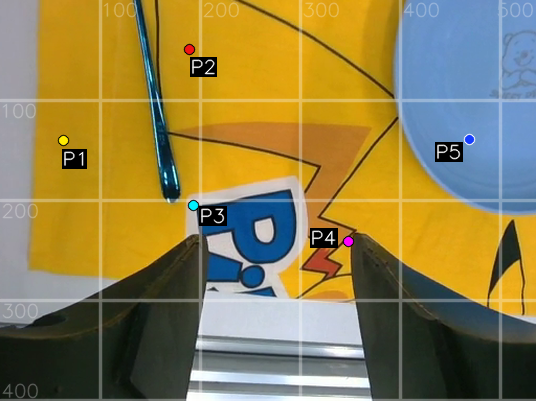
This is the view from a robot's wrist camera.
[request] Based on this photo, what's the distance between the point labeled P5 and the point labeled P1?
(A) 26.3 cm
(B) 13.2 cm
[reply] A
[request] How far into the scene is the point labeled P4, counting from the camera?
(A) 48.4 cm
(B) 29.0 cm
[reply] B
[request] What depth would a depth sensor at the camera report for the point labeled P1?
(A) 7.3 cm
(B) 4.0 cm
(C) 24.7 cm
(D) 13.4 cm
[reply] C
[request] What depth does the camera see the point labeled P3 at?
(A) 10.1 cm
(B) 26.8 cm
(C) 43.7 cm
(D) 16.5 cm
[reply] B
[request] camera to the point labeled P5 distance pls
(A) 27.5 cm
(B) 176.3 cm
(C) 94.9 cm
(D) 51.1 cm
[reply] A
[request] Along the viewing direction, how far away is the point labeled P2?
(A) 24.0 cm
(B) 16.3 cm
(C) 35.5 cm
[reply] A
